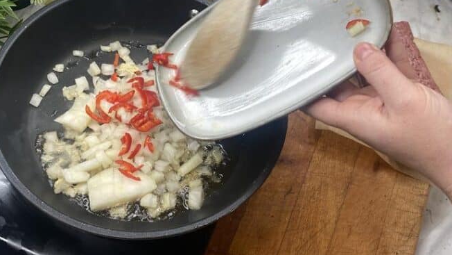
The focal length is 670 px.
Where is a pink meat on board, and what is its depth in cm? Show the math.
Location: (408, 55)
Opposite edges: (392, 26), (437, 92)
Apparent size = √((437 − 392)² + (92 − 26)²) = 80 px
Actual size ≈ 6.7 cm
Distance = focal length × actual size / apparent size = 670 × 6.7 / 80 = 56.1 cm
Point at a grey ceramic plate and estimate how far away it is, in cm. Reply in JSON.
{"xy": [284, 48], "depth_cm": 57.4}
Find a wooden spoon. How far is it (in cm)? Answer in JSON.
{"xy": [228, 20], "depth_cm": 53.0}
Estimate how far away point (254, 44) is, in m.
0.581
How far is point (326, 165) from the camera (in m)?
0.633
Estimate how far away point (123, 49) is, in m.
0.667
